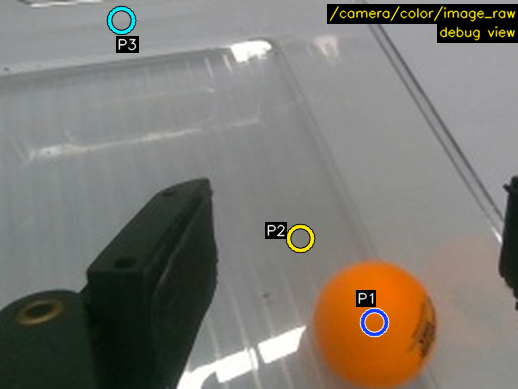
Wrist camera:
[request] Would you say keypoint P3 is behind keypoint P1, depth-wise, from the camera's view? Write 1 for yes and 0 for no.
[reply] 1
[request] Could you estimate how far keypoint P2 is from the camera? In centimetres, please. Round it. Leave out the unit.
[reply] 20
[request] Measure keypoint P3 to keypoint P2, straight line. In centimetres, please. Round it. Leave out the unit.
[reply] 16
